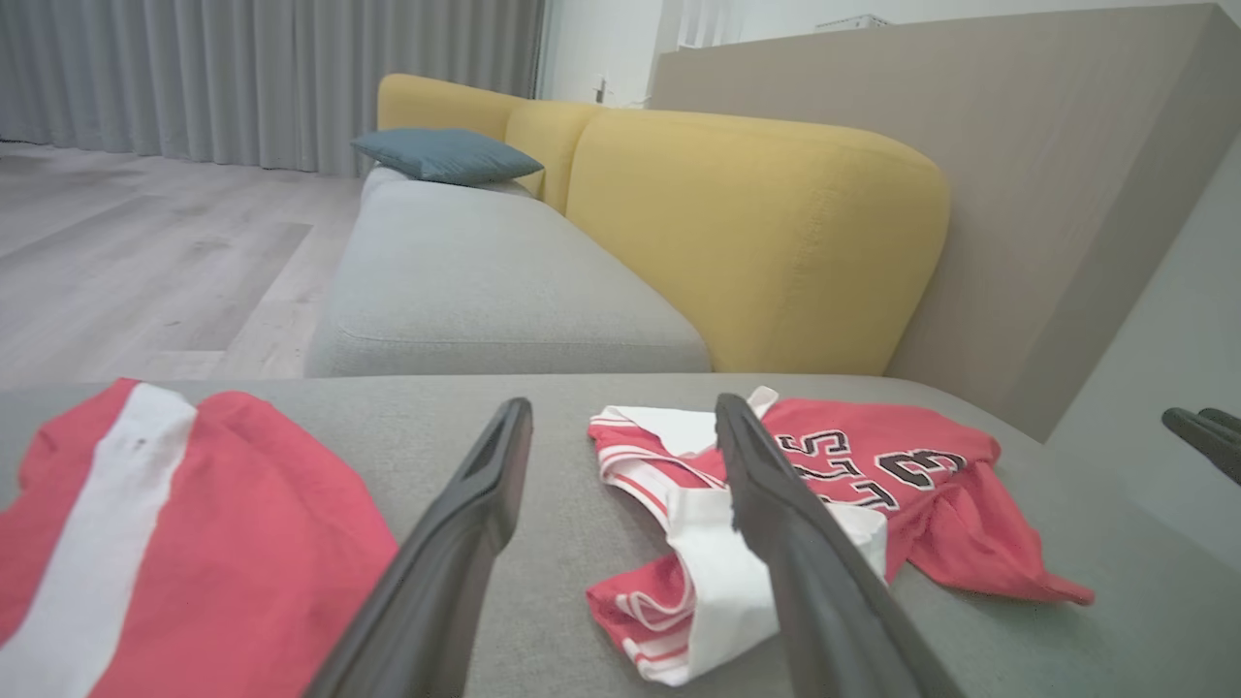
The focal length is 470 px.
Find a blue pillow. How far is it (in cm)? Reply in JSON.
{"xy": [450, 156], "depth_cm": 151.6}
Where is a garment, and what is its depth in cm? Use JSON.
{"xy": [200, 546], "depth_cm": 19.0}
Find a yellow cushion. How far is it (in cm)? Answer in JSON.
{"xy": [769, 216], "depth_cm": 70.2}
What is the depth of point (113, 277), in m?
1.250
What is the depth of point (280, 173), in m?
2.891
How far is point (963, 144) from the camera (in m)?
0.748
